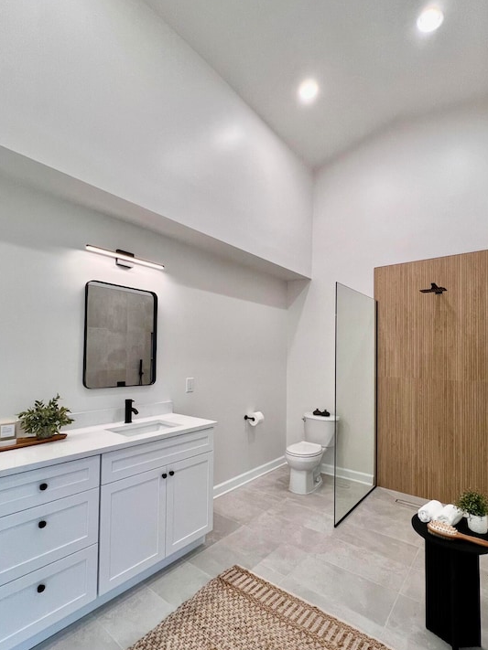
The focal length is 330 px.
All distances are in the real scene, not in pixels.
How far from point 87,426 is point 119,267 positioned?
1123 millimetres

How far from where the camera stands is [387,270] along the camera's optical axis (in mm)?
3338

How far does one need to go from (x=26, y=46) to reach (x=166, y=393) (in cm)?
217

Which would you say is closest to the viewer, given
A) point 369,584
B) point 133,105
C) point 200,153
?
point 369,584

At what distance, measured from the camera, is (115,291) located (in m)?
2.41

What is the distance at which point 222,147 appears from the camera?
2.83m

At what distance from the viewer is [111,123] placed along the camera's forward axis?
2.08m

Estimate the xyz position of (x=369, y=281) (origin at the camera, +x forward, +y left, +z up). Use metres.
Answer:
(3.48, -1.32, 0.44)

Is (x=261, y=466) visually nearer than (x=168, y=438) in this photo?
No

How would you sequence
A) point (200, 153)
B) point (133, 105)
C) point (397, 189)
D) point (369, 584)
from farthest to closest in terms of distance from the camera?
point (397, 189)
point (200, 153)
point (133, 105)
point (369, 584)

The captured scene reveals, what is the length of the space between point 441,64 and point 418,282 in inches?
66.5

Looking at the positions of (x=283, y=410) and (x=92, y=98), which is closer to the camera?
(x=92, y=98)

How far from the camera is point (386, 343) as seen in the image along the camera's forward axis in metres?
3.27

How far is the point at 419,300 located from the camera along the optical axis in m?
3.11

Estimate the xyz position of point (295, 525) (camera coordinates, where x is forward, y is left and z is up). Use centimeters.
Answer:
(248, -41, -158)

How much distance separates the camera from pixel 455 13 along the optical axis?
232 cm

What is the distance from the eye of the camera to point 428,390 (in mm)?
2969

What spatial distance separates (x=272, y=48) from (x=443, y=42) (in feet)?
4.08

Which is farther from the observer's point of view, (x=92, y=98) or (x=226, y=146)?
(x=226, y=146)

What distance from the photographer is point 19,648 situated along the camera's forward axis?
1403mm

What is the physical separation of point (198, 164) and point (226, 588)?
9.29 feet

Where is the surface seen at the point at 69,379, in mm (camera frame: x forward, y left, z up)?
(2130, 1100, -358)

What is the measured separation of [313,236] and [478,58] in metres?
1.94
